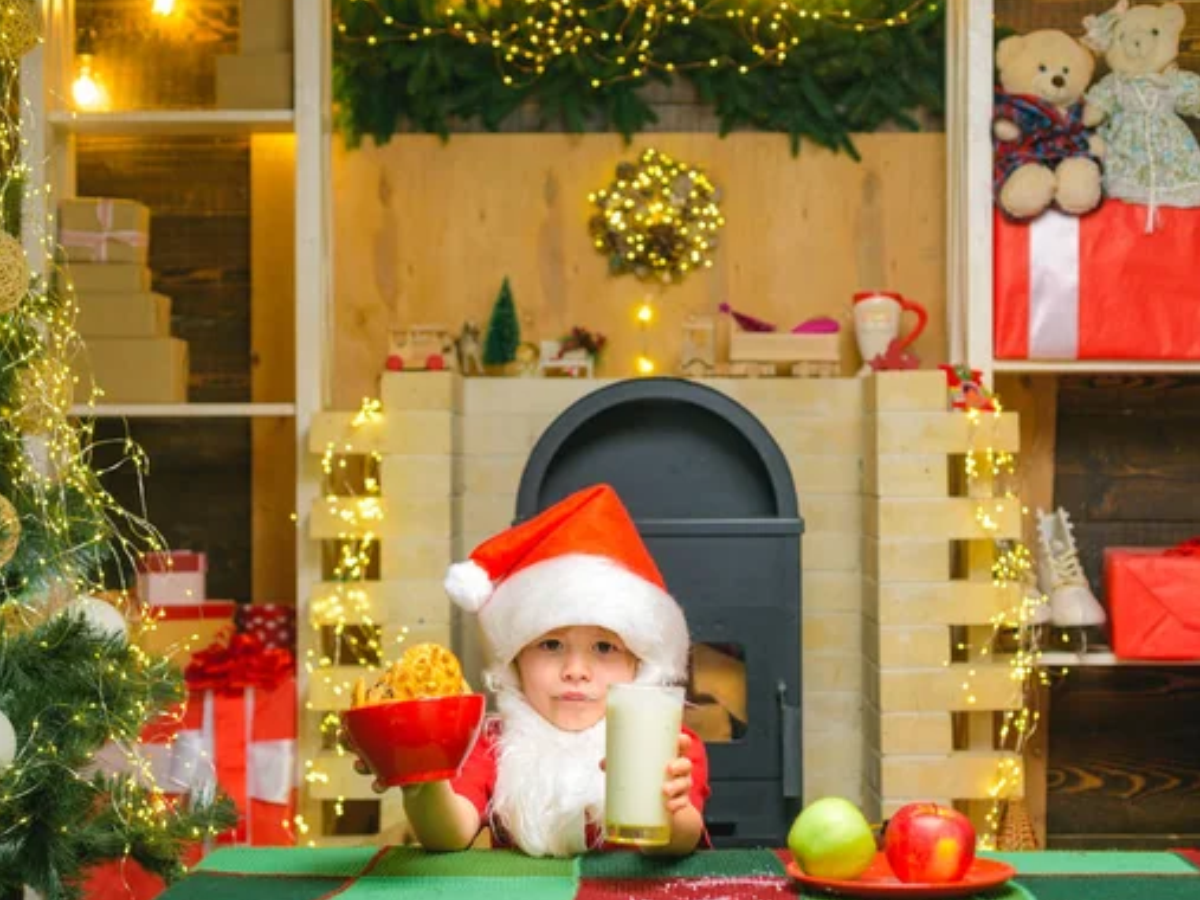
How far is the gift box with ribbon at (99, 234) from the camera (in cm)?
397.5
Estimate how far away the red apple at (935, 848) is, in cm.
176.4
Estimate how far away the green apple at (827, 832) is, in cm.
177.9
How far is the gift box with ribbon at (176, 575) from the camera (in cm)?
402.7
